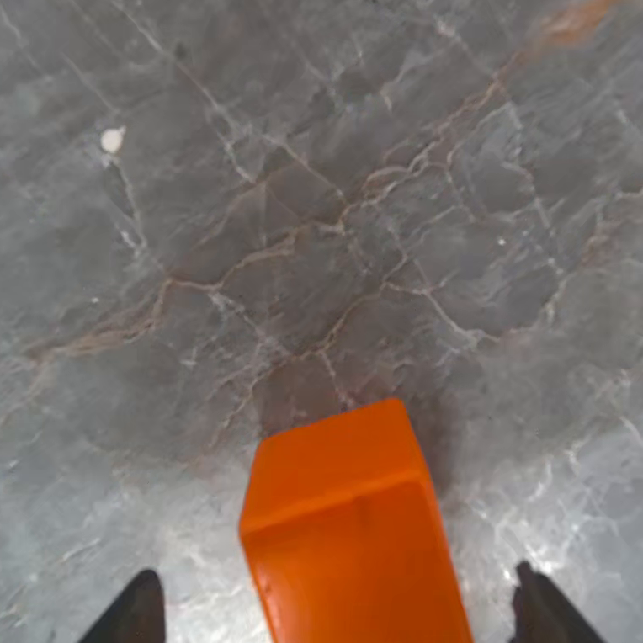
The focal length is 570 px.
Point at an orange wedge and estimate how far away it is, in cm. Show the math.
Location: (342, 531)
Opposite edges: (274, 640), (457, 585)
Span in pixels = sqrt((457 - 274)^2 + (640 - 585)^2) = 191 px
Actual span ≈ 2.9 cm
Depth = focal length * actual span / span in pixels = 570 * 2.9 / 191 = 8.7 cm
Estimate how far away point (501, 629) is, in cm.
12.1
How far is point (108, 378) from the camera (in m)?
0.110
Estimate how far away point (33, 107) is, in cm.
10.3
